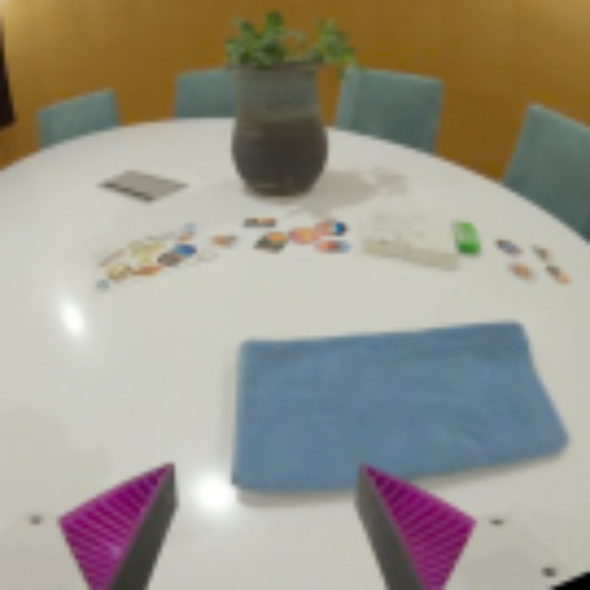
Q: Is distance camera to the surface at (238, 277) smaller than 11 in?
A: no
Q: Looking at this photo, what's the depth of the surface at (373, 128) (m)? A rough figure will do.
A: The estimated depth of the surface at (373, 128) from the camera is 1.56 m.
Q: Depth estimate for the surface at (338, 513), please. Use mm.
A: The surface at (338, 513) has a depth from the camera of 281 mm.
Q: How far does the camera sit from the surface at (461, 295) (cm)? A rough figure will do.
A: The depth of the surface at (461, 295) is 51 cm.
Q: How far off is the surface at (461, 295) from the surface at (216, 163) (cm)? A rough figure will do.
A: As the crow flies, the surface at (216, 163) to the surface at (461, 295) is 77 cm.
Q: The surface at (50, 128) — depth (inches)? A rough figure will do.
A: The estimated depth of the surface at (50, 128) from the camera is 67 in.
